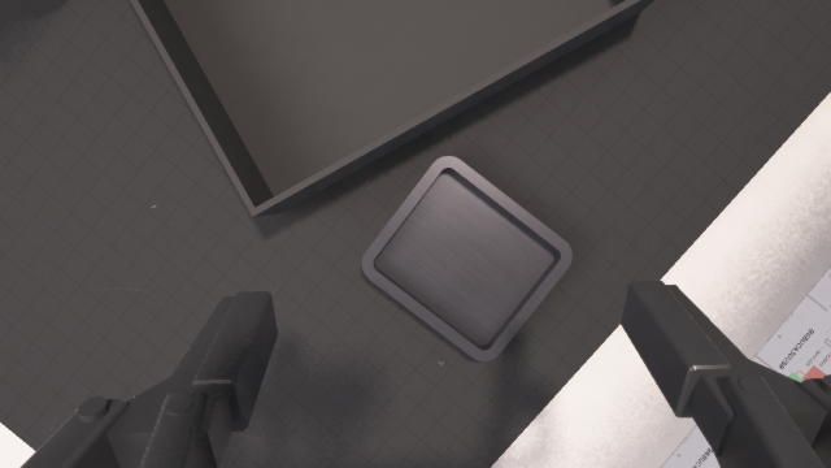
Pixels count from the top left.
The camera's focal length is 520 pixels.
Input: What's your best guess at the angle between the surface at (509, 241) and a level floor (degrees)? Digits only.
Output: 0
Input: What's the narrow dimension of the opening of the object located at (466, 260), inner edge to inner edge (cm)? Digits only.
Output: 5.5
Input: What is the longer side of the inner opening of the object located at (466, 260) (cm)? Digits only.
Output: 6.3
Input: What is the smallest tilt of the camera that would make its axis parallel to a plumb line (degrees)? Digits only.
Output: 4
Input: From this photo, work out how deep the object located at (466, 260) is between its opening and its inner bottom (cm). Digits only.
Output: 0.8
